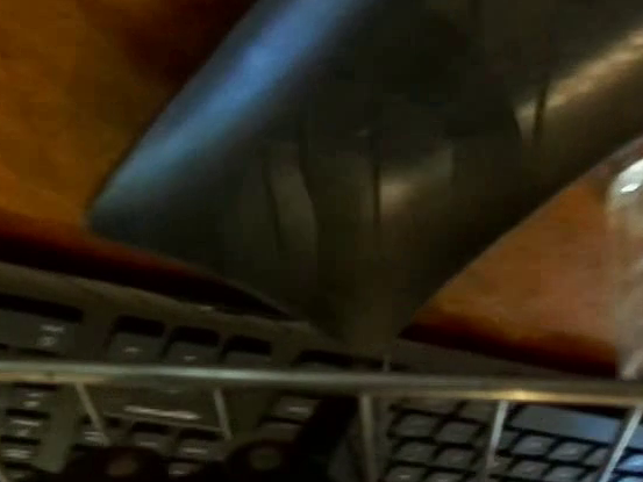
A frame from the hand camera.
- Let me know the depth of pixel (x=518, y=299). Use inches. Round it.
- about 12 inches
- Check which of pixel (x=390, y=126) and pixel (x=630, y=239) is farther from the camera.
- pixel (x=630, y=239)
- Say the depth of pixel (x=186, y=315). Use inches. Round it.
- about 11 inches
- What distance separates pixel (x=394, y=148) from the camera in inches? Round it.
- about 8 inches
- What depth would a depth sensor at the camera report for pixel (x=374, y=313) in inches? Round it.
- about 10 inches
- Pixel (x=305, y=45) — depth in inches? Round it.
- about 7 inches
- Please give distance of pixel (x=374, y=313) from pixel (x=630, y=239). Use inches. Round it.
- about 3 inches
